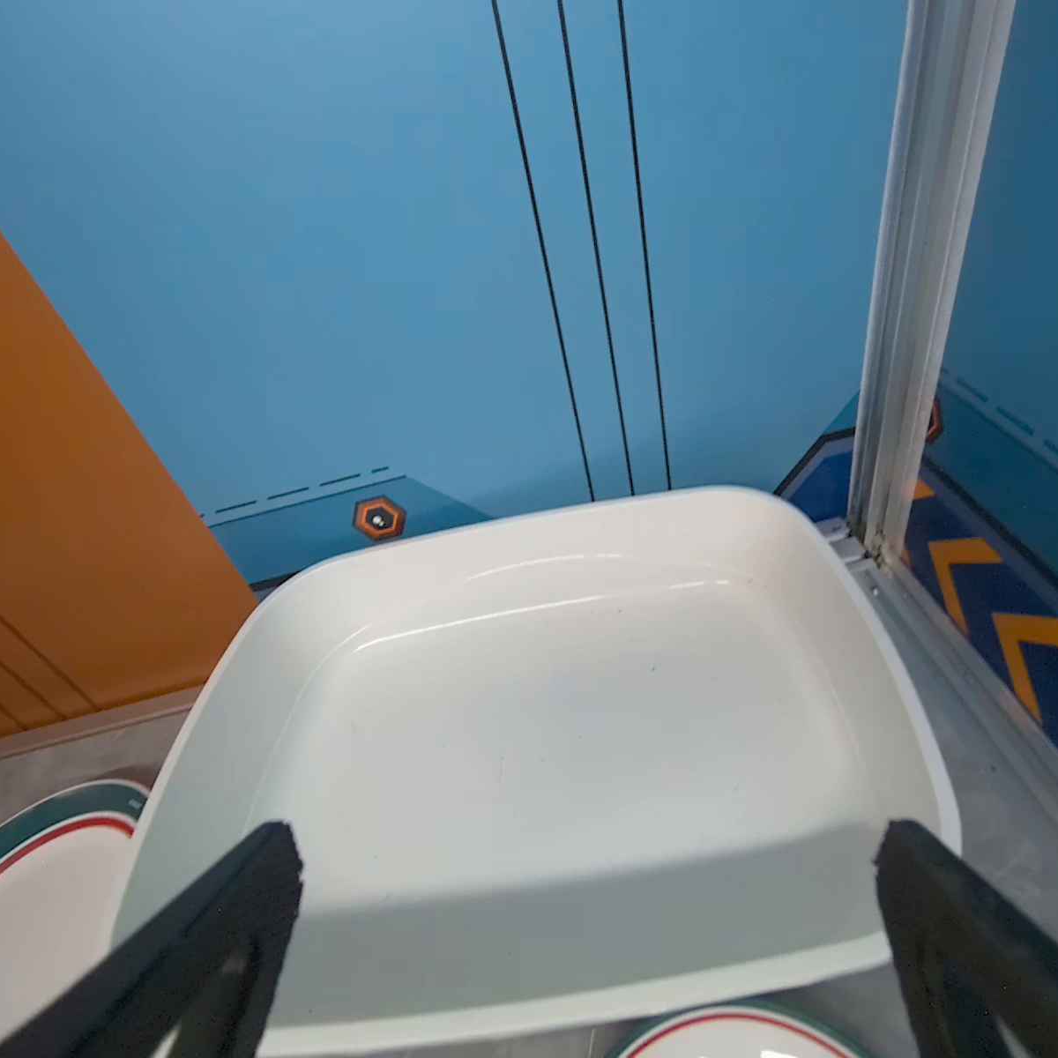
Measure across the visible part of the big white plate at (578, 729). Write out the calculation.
Physical span ≈ 46.2 cm
Edge pixels: (137, 843), (920, 707)
Span in pixels = √((920 − 137)² + (843 − 707)²) = 795 px
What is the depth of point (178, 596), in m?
0.53
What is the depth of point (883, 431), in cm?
51.7
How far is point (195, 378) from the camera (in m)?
0.43
